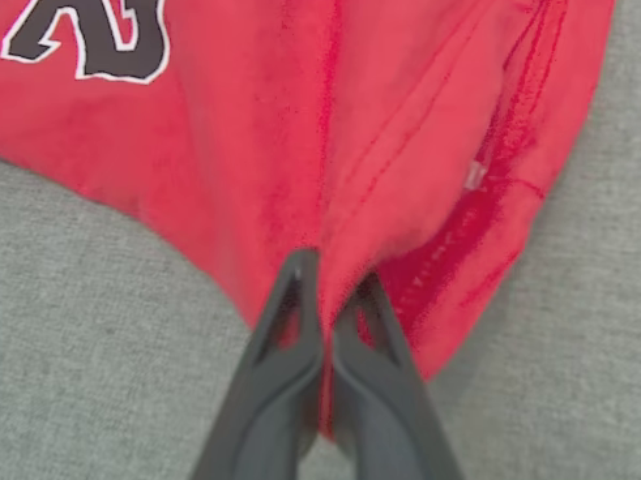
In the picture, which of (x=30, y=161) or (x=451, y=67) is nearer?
(x=451, y=67)

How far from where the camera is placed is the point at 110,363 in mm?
165

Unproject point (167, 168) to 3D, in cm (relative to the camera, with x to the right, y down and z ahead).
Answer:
(-4.3, -2.0, 17.9)

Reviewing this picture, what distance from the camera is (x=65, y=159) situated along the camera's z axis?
7.61 inches

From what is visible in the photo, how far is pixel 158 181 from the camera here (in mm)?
178

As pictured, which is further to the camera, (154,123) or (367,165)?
(154,123)

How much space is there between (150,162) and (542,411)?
121mm

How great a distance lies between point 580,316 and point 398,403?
7.9 cm

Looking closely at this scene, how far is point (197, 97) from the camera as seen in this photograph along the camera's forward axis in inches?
6.60

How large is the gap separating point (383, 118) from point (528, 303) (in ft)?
0.178

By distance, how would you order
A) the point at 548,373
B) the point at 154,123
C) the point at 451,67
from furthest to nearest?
the point at 154,123
the point at 451,67
the point at 548,373

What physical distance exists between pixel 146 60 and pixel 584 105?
127 millimetres

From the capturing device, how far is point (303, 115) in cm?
16.6

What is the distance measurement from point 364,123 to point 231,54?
43 millimetres

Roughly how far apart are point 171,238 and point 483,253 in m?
0.082

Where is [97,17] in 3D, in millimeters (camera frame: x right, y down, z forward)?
(-75, -75, 213)

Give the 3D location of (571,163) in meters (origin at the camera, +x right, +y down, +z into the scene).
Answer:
(0.061, -0.019, 0.154)

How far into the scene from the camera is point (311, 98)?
168 mm

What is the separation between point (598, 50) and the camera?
0.165 meters

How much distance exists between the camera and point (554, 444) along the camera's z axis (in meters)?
0.131

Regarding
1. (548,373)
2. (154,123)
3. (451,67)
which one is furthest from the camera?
(154,123)

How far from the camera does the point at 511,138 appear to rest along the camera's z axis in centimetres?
15.9
